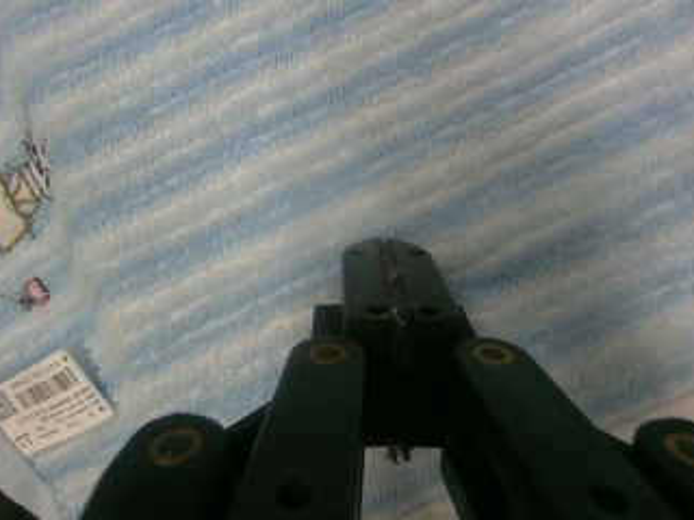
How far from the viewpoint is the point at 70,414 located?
0.468 ft

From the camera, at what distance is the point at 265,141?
0.135m

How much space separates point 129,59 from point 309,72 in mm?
53

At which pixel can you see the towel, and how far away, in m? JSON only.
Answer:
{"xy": [484, 139], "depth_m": 0.131}

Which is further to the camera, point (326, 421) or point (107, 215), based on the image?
point (107, 215)

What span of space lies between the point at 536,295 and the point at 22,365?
155 mm

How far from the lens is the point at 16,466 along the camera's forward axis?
14.5 cm

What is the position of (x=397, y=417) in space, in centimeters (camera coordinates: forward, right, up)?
(8.5, 0.9, -2.8)

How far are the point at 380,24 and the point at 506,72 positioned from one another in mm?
37

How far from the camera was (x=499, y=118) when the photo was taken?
0.131 m

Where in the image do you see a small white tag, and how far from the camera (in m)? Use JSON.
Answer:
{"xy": [46, 399], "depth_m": 0.143}

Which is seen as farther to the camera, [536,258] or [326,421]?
[536,258]

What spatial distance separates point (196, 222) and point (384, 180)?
56 millimetres

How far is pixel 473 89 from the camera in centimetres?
13.0

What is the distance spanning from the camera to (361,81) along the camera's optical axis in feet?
0.434

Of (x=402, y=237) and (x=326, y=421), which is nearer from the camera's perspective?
(x=326, y=421)

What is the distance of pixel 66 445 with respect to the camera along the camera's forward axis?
0.469ft

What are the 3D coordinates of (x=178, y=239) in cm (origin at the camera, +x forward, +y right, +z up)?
(13.6, -4.9, 0.6)

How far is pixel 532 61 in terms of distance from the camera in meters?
0.130
